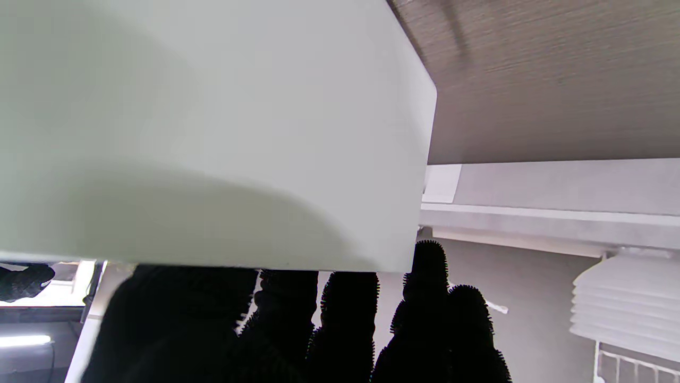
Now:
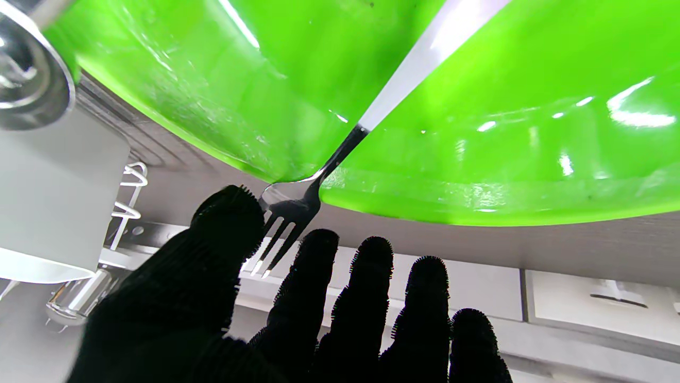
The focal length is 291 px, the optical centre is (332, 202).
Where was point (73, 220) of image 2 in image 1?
[413, 113]
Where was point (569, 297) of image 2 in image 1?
out of view
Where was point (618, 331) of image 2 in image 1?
out of view
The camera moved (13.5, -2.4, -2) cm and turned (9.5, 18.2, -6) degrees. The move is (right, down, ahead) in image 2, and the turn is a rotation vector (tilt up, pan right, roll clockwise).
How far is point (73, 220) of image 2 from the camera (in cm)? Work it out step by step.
Same point in image 1: (413, 113)
Lens distortion: small
Corrected for the turn = (413, 113) rotated by (-9.5, -18.2, 6) degrees = (323, 170)
Parallax in x = 323 − 73 = 250 px
Pixels from centre = 323 − 332 = -9 px
Depth = (focal length × move right − pixels from centre × move ahead) / parallax = (291 × 13.5 − (-9) × (-2)) / 250 = (3928.5 − 18) / 250 = 3910.5 / 250 = 15.6 cm
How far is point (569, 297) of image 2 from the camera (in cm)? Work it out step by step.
Same point in image 1: out of view, so can't triangulate
Depth ≈ 28.4 cm
